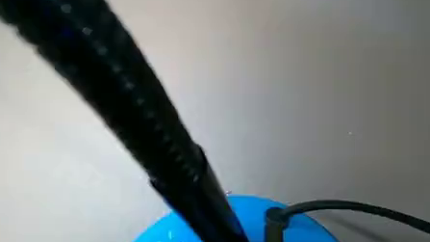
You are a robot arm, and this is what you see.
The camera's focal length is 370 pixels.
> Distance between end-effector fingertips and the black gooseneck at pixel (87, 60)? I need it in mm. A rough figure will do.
about 126mm
